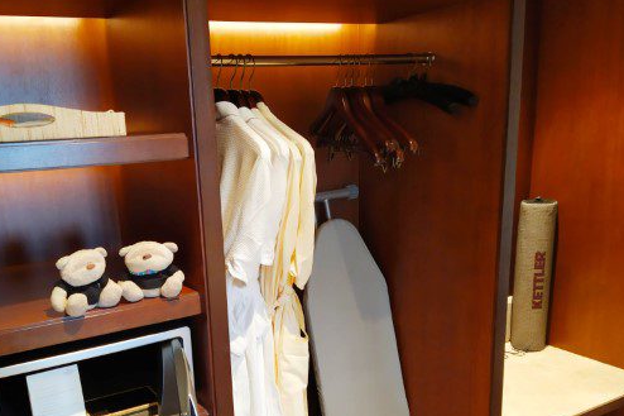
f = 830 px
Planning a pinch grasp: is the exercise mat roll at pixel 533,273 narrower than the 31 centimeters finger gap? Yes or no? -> Yes
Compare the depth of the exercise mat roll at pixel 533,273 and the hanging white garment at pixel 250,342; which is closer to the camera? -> The hanging white garment
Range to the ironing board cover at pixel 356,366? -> Approx. 2.944 meters
